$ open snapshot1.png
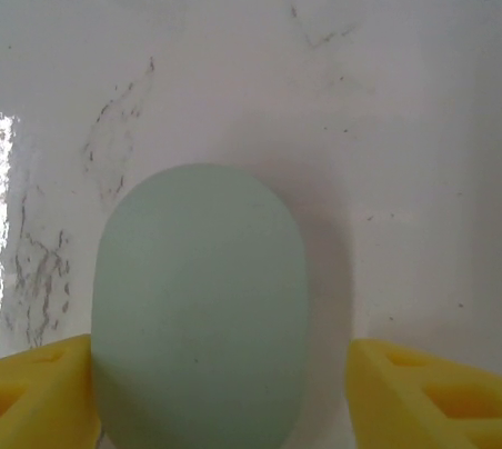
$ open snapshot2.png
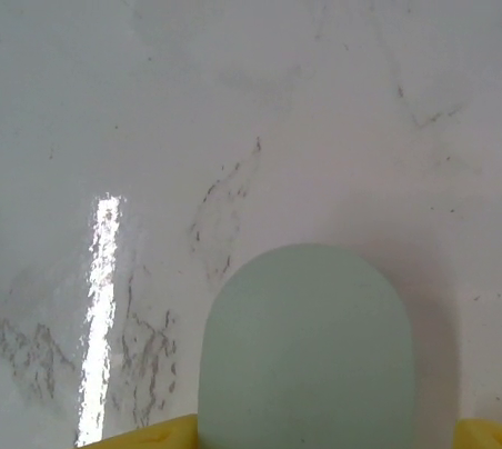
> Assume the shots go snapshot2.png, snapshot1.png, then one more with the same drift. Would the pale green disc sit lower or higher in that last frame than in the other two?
higher
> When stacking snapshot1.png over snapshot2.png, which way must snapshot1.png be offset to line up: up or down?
down
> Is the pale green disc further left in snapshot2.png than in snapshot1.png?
no
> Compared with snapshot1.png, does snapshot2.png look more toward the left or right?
left
